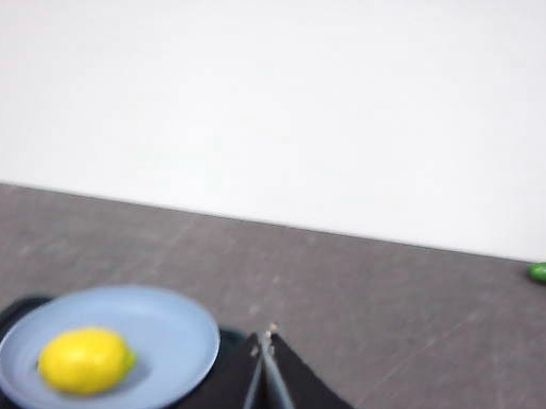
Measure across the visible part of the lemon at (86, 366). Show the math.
Physical size ≈ 5.7 cm
Endpoints: (86, 329), (86, 395)
Apparent size = 395 - 329 = 66 px
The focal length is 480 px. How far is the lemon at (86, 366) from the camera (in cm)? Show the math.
Depth = focal length * physical size / apparent size = 480 * 5.7 / 66 = 41.5 cm
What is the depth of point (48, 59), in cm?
78.5
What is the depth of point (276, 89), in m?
0.747
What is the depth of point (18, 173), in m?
0.883
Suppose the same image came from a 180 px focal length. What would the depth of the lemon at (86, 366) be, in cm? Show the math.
Depth = focal length * physical size / apparent size = 180 * 5.7 / 66 = 15.5 cm
